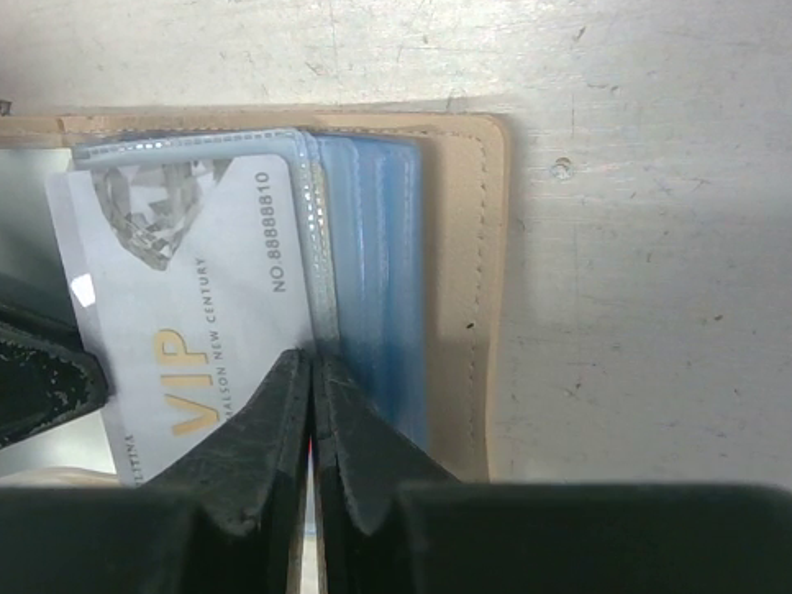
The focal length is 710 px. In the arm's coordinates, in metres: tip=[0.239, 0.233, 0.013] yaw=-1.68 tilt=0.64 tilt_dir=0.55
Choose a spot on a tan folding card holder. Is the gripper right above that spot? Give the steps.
Tan folding card holder: at (463, 140)
Spot straight below the gripper: (329, 348)
Gap right in the image ≈ 0.027 m
Gap up in the image ≈ 0.048 m
Image right, in the arm's axes = (cos(yaw), sin(yaw)) = (cos(-1.68), sin(-1.68)) = (-0.109, -0.994)
Image up, in the arm's axes = (-sin(yaw), cos(yaw)) = (0.994, -0.109)
Move = gap right · image right + gap up · image up = 0.027 · (-0.109, -0.994) + 0.048 · (0.994, -0.109) = (0.045, -0.032) m
Goal = tip + move = (0.239, 0.233) + (0.045, -0.032) = (0.284, 0.201) m
Distance to move = √(0.045² + (-0.032)²) = 0.055 m
Lined up (within 0.02 m)? 0.055 ≥ 0.02, so no
